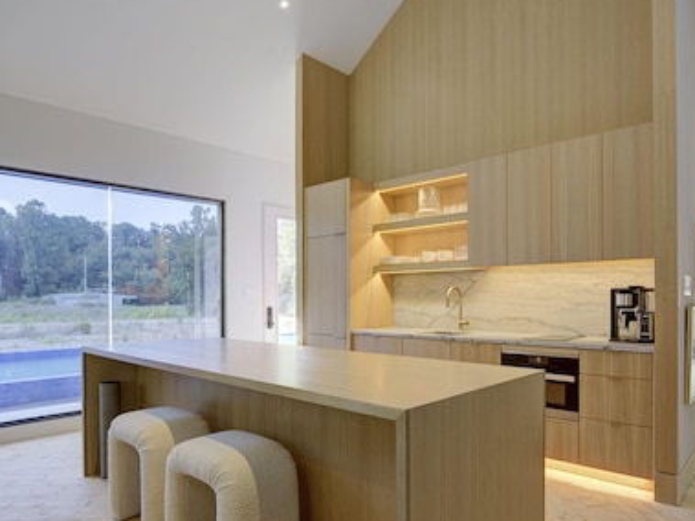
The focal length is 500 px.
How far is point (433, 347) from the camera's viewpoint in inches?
147

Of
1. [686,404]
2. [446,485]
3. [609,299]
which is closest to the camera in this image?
[446,485]

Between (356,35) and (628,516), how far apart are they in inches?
183

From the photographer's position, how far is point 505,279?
393cm

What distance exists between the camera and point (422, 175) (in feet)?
14.1

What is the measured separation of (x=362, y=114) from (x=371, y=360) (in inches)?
139

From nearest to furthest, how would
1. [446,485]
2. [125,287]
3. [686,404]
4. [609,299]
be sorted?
[446,485]
[686,404]
[609,299]
[125,287]

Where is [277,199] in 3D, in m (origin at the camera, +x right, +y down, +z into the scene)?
(-0.79, -0.73, 6.47)

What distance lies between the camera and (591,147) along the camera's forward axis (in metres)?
3.10

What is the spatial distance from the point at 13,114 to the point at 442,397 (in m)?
4.53

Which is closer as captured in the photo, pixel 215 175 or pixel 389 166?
pixel 389 166

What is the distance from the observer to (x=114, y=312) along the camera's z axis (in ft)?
17.4

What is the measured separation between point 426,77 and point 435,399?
3899 mm

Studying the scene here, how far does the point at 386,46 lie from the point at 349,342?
290 cm

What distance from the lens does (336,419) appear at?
78.9 inches

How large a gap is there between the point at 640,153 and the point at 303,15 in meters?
3.23

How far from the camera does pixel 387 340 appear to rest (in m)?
4.15

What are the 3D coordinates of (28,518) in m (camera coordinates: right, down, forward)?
(-1.65, 1.38, 2.84)

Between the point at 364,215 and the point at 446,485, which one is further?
the point at 364,215

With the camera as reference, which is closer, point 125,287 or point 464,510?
point 464,510

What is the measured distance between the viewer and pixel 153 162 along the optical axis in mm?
5432

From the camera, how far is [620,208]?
9.63 ft

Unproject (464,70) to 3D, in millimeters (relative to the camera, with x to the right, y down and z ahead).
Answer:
(1044, -1622, 4364)
